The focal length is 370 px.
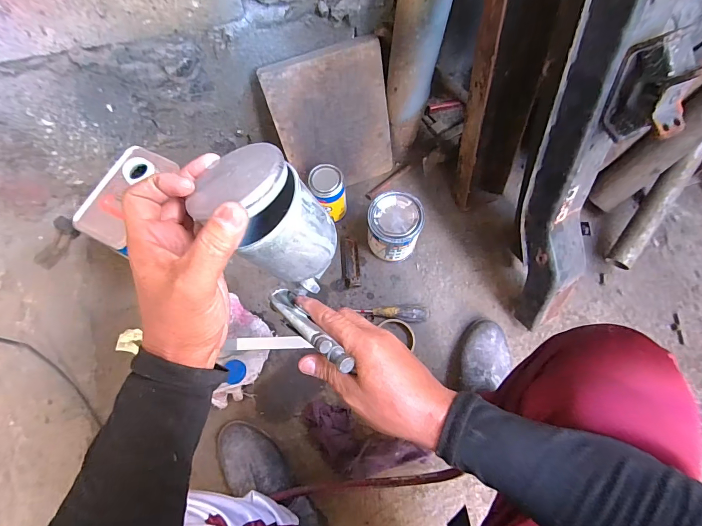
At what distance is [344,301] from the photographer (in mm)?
781

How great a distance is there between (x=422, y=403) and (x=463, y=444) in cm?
4.0

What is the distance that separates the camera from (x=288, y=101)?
0.680m

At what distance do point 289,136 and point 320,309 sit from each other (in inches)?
19.72

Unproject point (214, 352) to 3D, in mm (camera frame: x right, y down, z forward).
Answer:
(-102, 67, 274)

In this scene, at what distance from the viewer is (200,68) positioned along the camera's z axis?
0.644 metres

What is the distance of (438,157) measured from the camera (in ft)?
2.673

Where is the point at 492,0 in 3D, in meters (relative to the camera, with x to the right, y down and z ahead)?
(0.192, -0.357, 0.501)

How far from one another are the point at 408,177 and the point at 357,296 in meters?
0.313

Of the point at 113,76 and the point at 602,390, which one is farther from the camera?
the point at 113,76

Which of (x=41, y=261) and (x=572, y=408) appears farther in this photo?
(x=41, y=261)

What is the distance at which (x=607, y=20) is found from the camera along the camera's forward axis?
398mm

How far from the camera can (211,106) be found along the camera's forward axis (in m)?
0.727

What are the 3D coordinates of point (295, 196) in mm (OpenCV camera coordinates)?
(-40, -47, 262)

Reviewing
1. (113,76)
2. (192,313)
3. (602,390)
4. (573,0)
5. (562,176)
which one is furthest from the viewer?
(113,76)

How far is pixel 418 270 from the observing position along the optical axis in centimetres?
79.7

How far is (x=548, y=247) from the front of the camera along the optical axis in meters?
0.602

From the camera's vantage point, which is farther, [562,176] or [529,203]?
[529,203]

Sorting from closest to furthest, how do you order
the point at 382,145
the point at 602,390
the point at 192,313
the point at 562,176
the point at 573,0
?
the point at 192,313 → the point at 602,390 → the point at 573,0 → the point at 562,176 → the point at 382,145

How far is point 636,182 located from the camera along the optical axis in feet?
2.448

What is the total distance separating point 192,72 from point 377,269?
0.504 meters

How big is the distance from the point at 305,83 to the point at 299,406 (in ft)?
1.993

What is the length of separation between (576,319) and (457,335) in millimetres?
252
